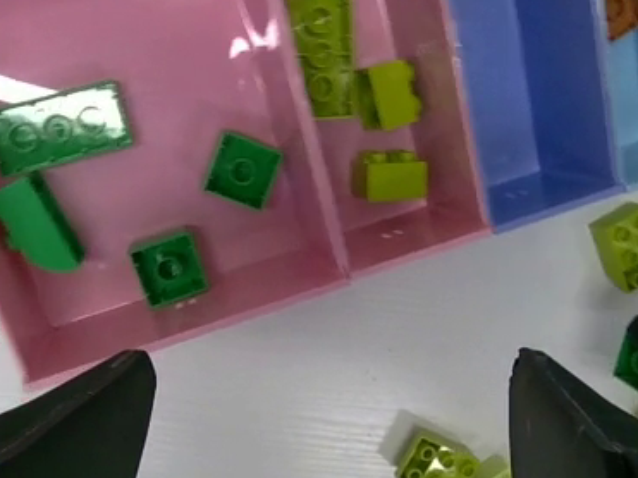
To bring the orange-brown lego located at 625,2 and the gripper together by moving only the orange-brown lego located at 625,2, which way should it go in the camera view: right or left?
(a) left
(b) right
a

Would you be wrong to say the yellow-green lego located at 625,234 is in neither the centre nor the right of the picture?
(a) yes
(b) no
a

